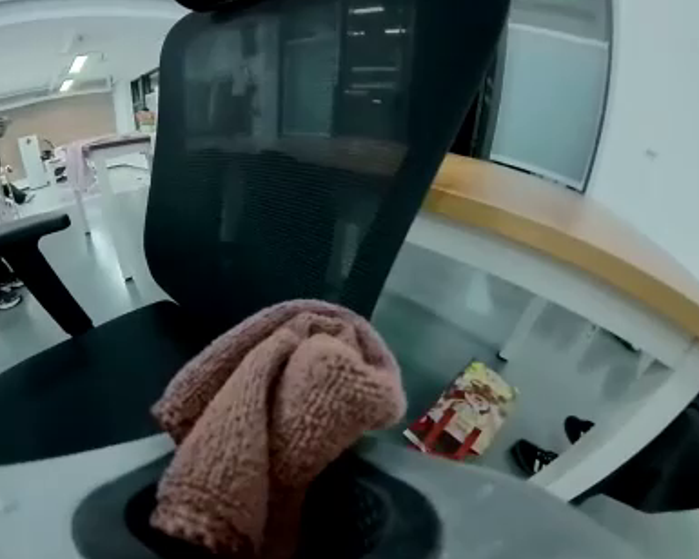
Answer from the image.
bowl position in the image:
Can't see any bowl.
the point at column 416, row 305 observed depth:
147 centimetres.
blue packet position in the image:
Blue packet not visible.
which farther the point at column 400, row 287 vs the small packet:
The point at column 400, row 287.
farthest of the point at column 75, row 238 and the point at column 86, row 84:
The point at column 86, row 84.
